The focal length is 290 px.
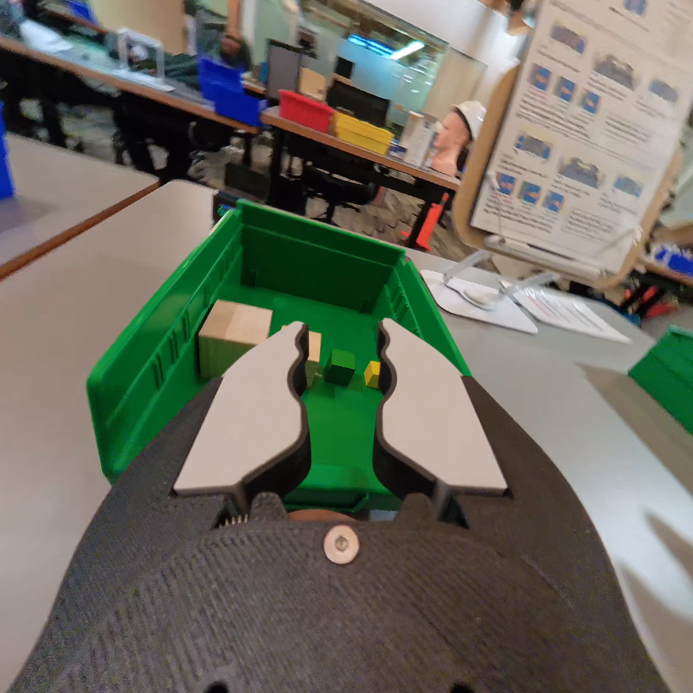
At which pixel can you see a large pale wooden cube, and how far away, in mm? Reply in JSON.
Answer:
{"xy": [232, 334], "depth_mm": 240}

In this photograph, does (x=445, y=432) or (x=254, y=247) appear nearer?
(x=445, y=432)

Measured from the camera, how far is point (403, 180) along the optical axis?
1.846 meters

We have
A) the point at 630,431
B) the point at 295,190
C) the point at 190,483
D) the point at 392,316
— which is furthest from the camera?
the point at 295,190

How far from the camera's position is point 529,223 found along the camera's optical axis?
429mm

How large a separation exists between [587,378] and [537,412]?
0.641 feet

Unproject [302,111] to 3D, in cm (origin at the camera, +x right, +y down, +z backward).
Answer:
(-22.4, -119.2, -147.6)

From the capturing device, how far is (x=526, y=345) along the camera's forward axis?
516mm

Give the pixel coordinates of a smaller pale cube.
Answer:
[313, 350]

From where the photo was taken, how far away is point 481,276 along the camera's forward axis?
2.423ft

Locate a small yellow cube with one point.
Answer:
(372, 373)

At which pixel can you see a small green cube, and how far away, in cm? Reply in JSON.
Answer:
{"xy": [340, 365], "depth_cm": 28.6}

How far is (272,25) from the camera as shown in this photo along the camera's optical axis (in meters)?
4.225

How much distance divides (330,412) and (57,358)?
22.9 cm

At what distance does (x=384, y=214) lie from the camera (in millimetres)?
3879

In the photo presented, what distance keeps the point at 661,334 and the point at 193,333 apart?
3.703 meters

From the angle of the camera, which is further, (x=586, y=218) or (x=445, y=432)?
(x=586, y=218)

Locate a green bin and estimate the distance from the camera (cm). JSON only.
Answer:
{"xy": [150, 360], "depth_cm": 16.8}

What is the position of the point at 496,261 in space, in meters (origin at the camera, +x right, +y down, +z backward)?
(1.399, -0.797, -2.713)

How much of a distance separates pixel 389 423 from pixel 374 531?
1.16 inches

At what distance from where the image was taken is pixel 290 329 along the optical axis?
4.63 inches

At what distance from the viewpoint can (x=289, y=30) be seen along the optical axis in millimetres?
4324
